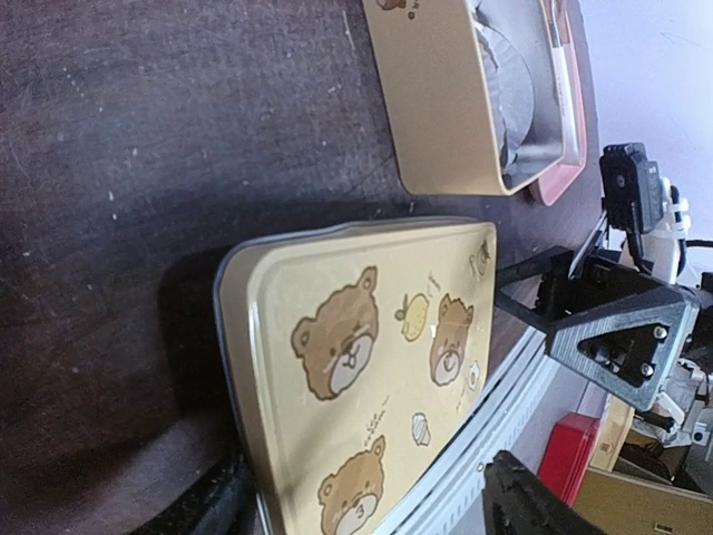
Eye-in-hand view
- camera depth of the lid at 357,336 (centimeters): 11.1
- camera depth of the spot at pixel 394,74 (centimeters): 14.5
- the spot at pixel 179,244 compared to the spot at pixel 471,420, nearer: spot at pixel 179,244
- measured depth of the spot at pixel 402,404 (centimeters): 14.0
